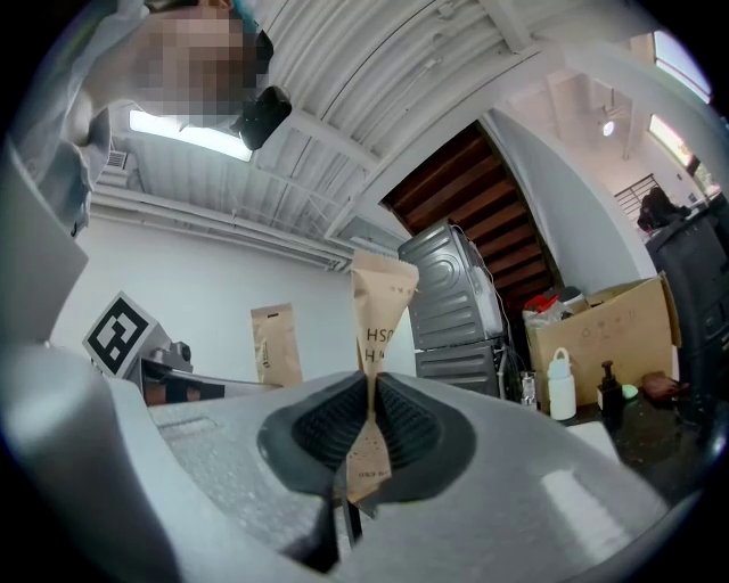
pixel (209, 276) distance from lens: 1.6m
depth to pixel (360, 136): 1.3m
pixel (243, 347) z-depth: 1.6m
